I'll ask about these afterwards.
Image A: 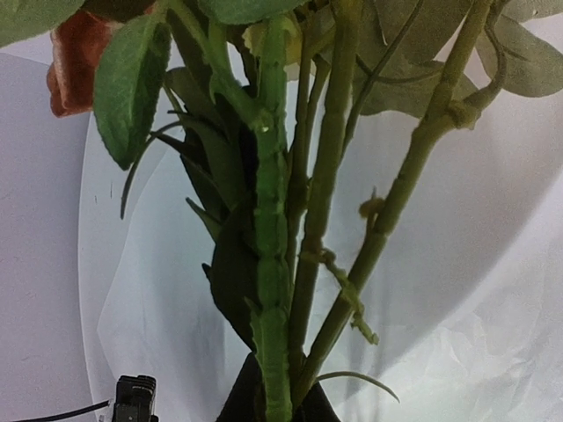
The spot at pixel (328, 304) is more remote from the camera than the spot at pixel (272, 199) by 3.9 in.
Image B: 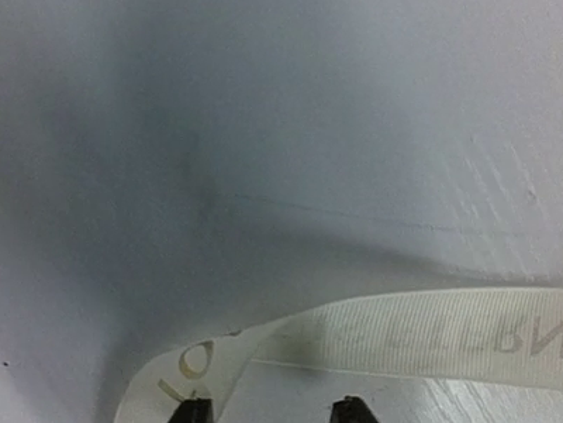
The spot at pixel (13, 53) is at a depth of 3.9 in.
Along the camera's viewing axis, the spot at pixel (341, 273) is 4.0 in out.
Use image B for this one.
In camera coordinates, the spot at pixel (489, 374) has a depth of 4.1 in.
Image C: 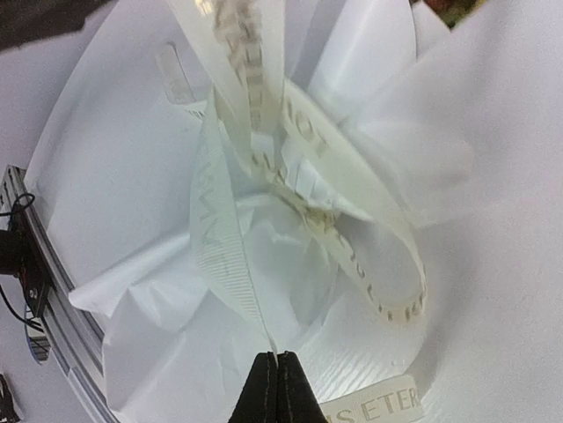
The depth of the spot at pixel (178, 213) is 9.2 in.
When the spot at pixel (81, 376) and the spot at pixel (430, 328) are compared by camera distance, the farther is the spot at pixel (81, 376).
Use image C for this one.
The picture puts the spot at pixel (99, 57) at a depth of 14.2 in.
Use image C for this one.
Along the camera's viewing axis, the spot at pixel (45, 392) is 11.1 in out.
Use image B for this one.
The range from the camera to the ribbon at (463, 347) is 4.0 in.
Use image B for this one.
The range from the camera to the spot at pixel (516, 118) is 3.6 in.
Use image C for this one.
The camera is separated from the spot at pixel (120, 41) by 13.5 in.
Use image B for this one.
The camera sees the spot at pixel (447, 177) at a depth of 3.8 in.
